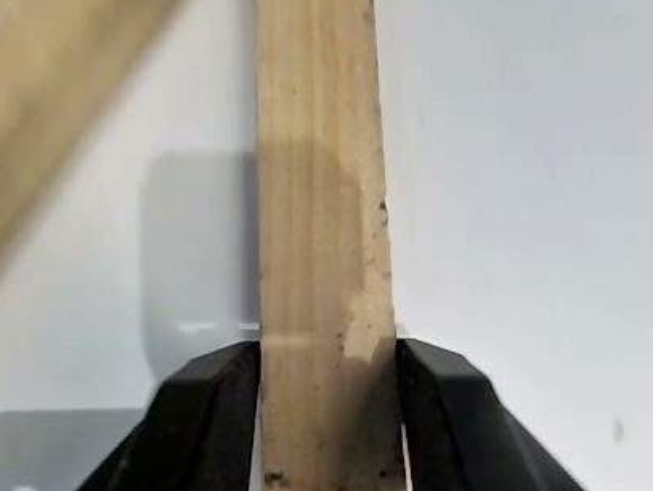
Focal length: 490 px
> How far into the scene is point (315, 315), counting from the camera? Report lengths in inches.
I'd estimate 3.9 in.
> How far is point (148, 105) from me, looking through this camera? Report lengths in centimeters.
12.9 cm.
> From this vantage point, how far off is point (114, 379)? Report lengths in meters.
Approximately 0.108 m.
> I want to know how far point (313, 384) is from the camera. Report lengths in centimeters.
Depth: 9.4 cm.
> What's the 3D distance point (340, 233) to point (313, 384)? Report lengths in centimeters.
I get 3.2 cm.
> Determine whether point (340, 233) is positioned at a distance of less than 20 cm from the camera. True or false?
True.
